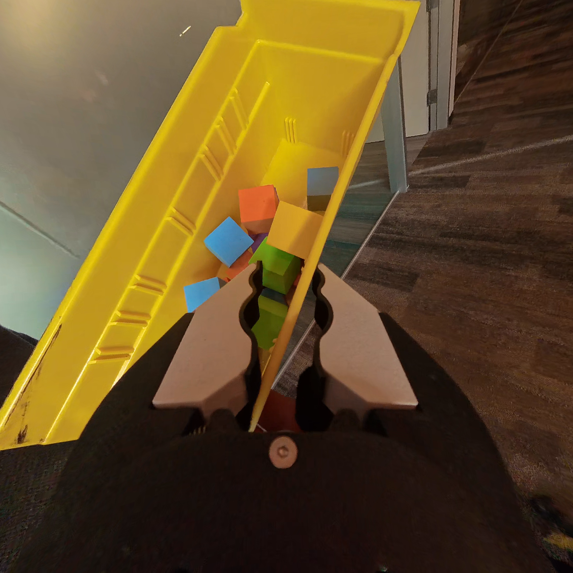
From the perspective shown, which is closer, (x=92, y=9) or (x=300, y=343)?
(x=92, y=9)

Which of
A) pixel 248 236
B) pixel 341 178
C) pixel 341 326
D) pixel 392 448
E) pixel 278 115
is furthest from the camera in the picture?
pixel 278 115

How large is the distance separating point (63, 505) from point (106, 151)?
830 mm

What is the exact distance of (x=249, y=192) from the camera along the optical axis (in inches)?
7.12

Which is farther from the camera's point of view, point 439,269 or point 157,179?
point 439,269

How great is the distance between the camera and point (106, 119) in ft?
2.026

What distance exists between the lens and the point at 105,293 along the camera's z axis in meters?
0.128

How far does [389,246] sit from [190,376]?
1.830m

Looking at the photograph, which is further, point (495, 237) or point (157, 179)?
point (495, 237)

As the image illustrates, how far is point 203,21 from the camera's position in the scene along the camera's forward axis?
0.726 meters

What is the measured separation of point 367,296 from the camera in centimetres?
153.3

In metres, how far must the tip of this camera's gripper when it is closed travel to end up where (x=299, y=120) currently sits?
0.136

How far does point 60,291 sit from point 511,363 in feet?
5.446

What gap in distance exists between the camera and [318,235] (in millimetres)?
116

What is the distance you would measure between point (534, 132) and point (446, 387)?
2759 mm

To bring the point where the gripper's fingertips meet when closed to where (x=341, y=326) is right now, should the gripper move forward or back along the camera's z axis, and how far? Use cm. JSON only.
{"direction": "back", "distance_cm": 6.6}

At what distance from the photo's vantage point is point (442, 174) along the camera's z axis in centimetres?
192.9

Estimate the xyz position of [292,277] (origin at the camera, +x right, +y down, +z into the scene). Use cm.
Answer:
(0.4, -0.6, 16.5)

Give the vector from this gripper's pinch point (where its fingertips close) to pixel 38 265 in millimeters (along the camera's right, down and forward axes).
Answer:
(-630, -39, 459)

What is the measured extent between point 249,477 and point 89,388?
13.6cm

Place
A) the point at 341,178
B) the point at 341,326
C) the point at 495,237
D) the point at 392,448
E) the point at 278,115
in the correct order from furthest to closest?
the point at 495,237 > the point at 278,115 > the point at 341,178 > the point at 341,326 > the point at 392,448

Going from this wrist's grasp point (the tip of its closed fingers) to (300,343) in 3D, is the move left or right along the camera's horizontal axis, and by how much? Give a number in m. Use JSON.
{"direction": "right", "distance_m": 0.092}

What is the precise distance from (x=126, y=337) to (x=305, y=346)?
55.98 inches

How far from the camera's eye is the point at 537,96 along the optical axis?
2024 millimetres

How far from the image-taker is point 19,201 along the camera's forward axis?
1.804ft

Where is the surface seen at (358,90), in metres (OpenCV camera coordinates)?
(0.049, -0.135, 0.165)

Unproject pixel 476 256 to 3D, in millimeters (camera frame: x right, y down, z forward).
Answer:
(1102, -172, 1395)
